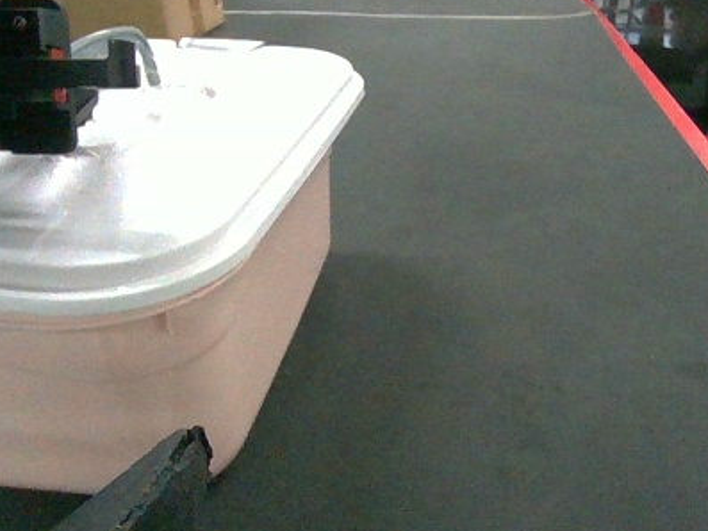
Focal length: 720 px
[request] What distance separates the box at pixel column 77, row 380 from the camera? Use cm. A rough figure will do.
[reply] Its depth is about 32 cm.
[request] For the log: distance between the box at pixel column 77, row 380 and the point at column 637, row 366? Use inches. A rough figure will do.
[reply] Somewhere around 13 in.
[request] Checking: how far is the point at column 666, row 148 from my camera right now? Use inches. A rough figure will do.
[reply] About 32 in.
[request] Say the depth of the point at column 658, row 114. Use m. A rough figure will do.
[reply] Around 0.91 m.
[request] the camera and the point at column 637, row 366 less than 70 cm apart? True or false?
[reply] True.
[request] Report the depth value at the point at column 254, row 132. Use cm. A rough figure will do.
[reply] I'd estimate 39 cm.
